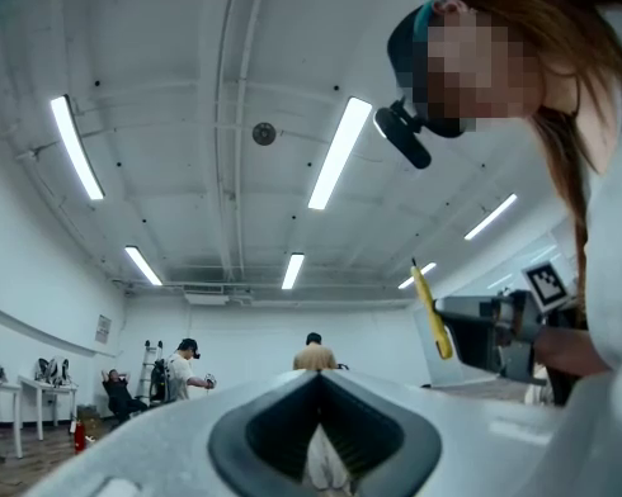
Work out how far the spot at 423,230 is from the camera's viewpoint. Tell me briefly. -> Maybe 3.90 meters.
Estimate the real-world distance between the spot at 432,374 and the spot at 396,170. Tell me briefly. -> Roughly 4.93 meters.
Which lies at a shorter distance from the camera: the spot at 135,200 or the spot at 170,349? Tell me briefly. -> The spot at 135,200 is nearer.
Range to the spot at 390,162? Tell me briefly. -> Estimated at 2.54 meters.
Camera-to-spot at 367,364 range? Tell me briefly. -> 3.87 meters or so.
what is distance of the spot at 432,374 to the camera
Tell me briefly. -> Around 3.85 meters.
